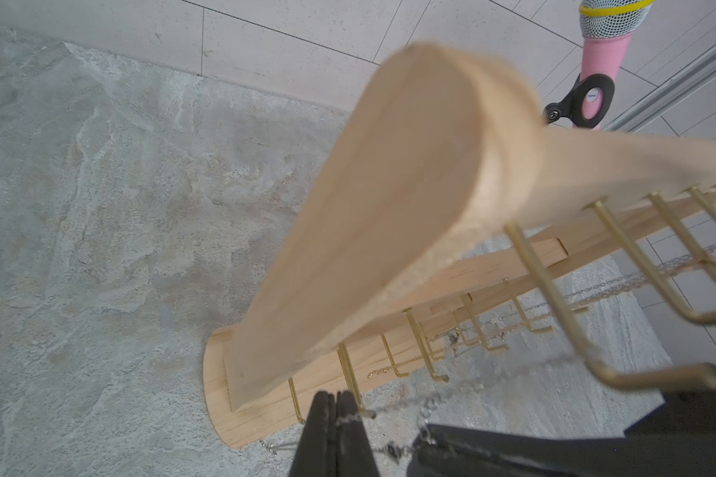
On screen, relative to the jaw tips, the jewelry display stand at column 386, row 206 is higher.
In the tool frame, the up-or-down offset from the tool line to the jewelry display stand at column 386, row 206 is 7 centimetres up.
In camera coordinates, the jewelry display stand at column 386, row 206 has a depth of 5 centimetres.
